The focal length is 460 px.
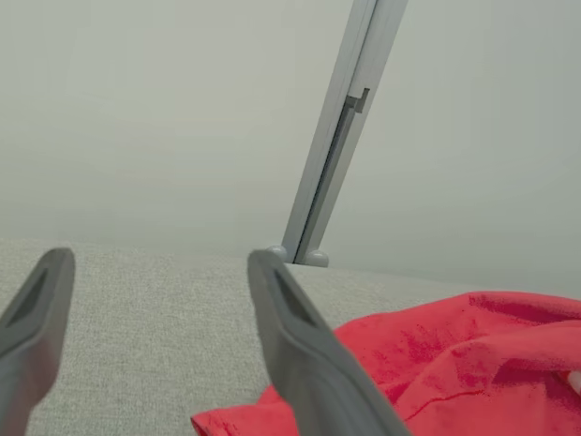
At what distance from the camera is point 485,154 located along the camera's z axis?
0.783 meters

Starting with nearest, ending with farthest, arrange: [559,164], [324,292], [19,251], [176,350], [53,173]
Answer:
[176,350], [19,251], [324,292], [53,173], [559,164]

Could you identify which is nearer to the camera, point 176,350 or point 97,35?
point 176,350

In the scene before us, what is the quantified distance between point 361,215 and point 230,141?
247 millimetres

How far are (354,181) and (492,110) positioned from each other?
21.5 centimetres

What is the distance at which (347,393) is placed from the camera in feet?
0.236

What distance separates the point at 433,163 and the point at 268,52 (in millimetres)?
307

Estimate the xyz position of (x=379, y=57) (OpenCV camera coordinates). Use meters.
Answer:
(0.117, -0.218, 0.680)

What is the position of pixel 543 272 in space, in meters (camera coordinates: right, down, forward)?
(0.425, 0.095, 0.909)

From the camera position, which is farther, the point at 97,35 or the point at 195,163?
the point at 195,163

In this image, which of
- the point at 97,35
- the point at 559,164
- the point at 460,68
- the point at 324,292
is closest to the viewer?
the point at 324,292

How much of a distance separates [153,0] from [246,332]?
1.495 ft

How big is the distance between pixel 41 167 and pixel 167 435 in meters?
0.518

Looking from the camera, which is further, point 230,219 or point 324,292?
point 230,219

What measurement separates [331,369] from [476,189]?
0.783 meters

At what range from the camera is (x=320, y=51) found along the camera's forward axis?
2.142 ft

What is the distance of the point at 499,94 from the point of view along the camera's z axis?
74.6cm

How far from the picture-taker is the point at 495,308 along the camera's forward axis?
351 millimetres

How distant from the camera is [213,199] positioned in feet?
2.288

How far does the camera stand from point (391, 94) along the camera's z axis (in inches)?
27.77

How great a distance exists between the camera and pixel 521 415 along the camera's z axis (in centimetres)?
28.3

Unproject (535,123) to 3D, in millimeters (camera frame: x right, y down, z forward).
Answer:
(351, -138, 779)

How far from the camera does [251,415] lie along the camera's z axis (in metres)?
0.217
